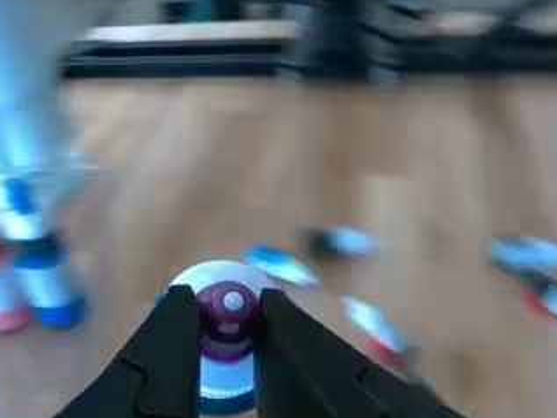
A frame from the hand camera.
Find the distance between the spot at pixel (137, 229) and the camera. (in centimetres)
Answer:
48.7 centimetres
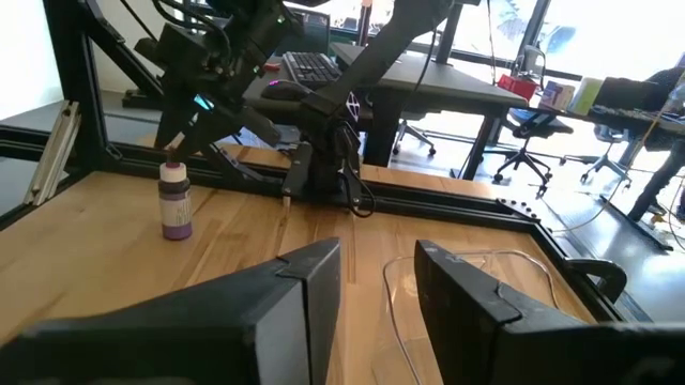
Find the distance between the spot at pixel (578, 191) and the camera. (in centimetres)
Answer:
295.0 centimetres
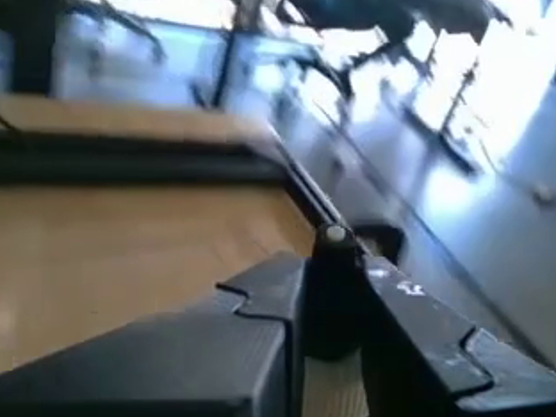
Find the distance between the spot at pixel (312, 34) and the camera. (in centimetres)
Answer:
332.5 centimetres
